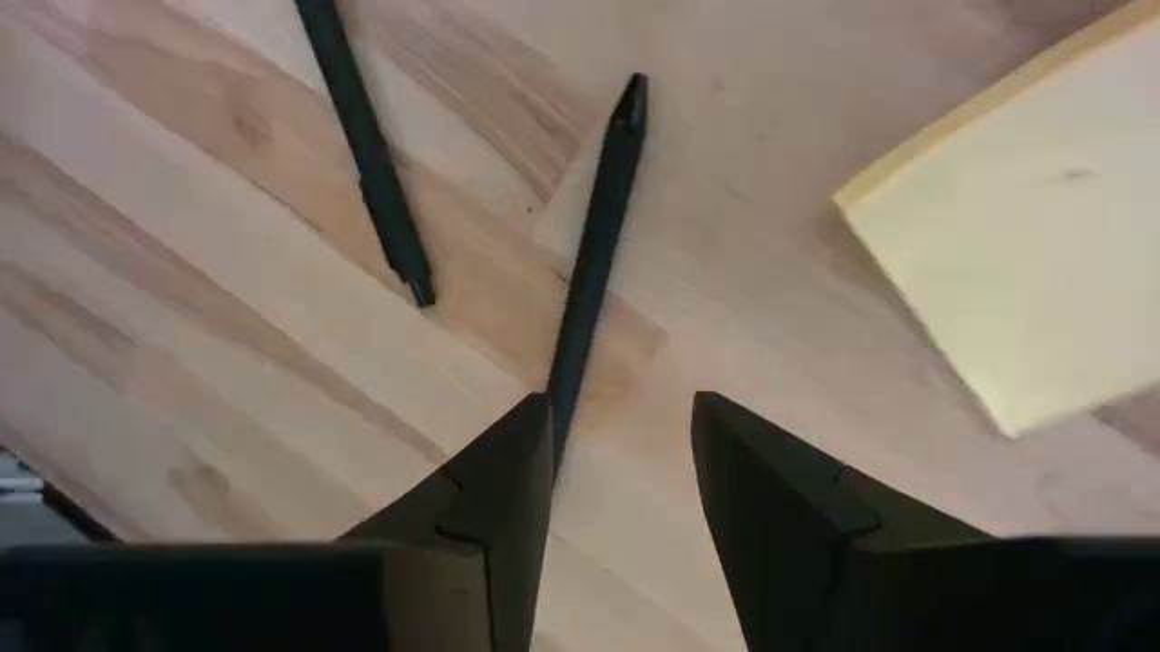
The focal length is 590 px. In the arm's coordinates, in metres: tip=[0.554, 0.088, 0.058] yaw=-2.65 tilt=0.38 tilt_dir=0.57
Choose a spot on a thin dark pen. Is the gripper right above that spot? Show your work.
Thin dark pen: at (593, 238)
Going straight down, the gripper lands at: (699, 313)
Gap right in the image ≈ -0.029 m
Gap up in the image ≈ 0.019 m
Image right, in the arm's axes = (cos(yaw), sin(yaw)) = (cos(-2.65), sin(-2.65)) = (-0.882, -0.472)
Image up, in the arm's axes = (-sin(yaw), cos(yaw)) = (0.472, -0.882)
Move = gap right × image right + gap up × image up = -0.029 × (-0.882, -0.472) + 0.019 × (0.472, -0.882) = (0.035, -0.003) m
Goal = tip + move = (0.554, 0.088) + (0.035, -0.003) = (0.589, 0.085) m
Length of the move = √(0.035² + (-0.003)²) = 0.035 m
Lined up (within 0.02 m)? 0.035 ≥ 0.02, so no
